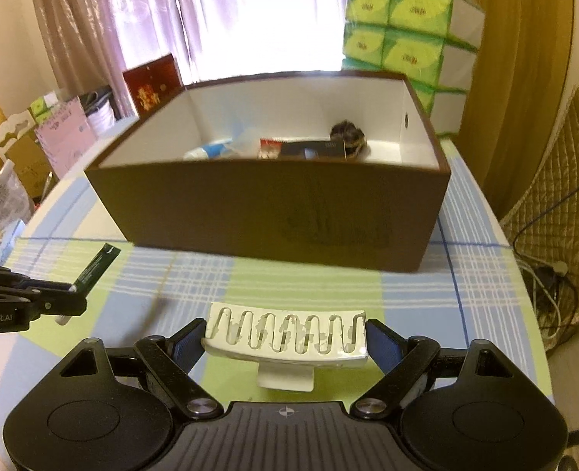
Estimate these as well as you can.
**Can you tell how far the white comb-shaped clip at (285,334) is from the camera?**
0.120 m

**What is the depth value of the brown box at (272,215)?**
0.237 m

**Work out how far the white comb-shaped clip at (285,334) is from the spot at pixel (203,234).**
0.184 m

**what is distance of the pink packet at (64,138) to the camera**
0.952 m

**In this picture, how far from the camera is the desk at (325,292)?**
0.255 m

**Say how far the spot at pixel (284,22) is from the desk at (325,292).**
1.364 m

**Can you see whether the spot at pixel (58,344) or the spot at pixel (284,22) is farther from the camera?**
the spot at pixel (284,22)

